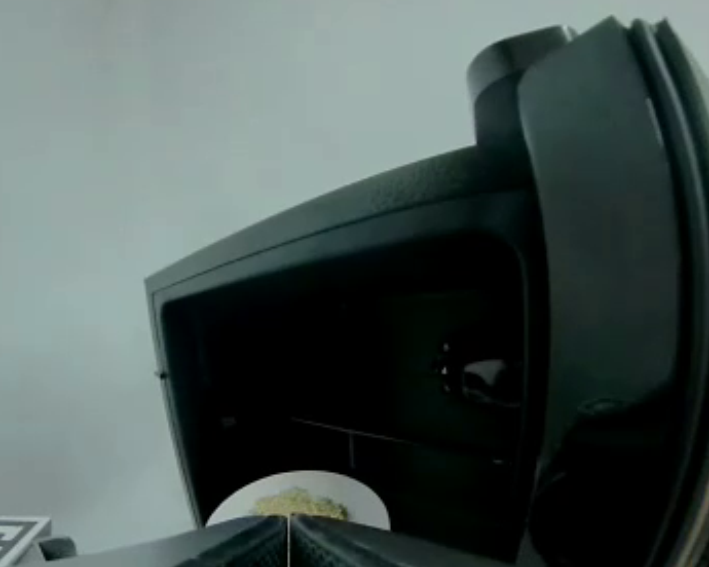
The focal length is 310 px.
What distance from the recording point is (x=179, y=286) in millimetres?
271

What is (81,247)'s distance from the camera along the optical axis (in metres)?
0.685

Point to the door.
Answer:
(629, 284)

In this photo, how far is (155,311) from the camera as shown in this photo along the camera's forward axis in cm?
29.9

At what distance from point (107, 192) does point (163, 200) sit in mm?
222

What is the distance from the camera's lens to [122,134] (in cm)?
80.5

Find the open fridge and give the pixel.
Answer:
(323,346)

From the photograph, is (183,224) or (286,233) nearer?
(286,233)

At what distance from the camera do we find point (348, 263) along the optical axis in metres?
0.186

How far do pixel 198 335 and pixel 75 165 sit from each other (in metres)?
0.857

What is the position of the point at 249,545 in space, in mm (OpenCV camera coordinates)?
(-26, 72, 63)

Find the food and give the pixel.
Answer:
[296,504]

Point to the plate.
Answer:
(350, 496)

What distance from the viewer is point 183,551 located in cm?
5.0

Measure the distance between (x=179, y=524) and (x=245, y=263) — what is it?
1082mm

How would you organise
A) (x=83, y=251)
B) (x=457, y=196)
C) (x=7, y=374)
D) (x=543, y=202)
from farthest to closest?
(x=83, y=251) → (x=7, y=374) → (x=457, y=196) → (x=543, y=202)

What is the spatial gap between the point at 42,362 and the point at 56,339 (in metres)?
0.073

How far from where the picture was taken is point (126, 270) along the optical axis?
0.787 metres

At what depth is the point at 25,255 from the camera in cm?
55.2

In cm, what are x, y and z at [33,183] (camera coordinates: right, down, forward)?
(-84.8, -34.1, 59.2)

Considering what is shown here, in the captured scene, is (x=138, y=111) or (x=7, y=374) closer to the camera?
(x=7, y=374)
